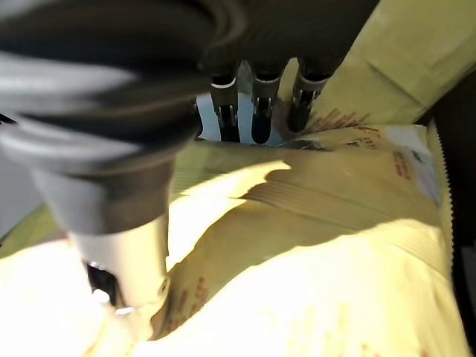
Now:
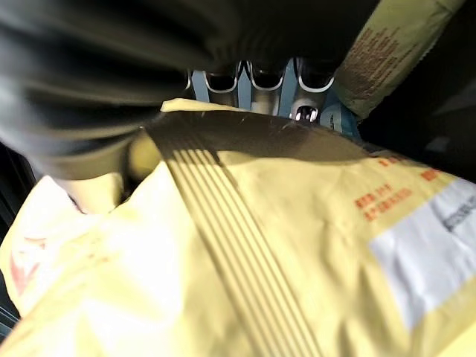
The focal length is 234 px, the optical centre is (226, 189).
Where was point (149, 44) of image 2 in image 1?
on the gripper
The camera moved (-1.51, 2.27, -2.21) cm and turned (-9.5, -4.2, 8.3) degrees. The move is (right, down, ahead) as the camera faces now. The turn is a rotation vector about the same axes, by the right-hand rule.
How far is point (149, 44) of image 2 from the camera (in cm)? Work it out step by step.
In image 1: it moves with the camera, so can't triangulate
Estimated depth ≈ 4.6 cm
